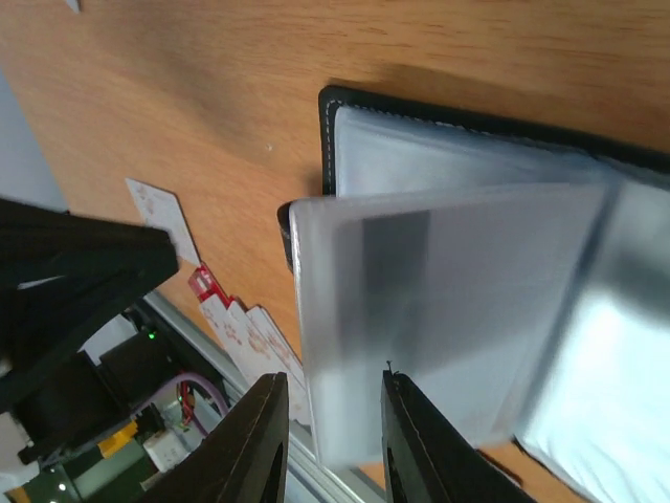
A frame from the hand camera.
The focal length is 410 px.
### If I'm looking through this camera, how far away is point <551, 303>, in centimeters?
Estimated at 9.7 centimeters.

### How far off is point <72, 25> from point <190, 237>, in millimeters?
That's roughly 142 millimeters.

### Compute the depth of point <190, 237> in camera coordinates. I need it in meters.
It's roughly 0.269 meters from the lens.

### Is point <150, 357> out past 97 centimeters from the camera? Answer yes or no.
no

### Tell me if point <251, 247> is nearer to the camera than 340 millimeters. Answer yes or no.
yes

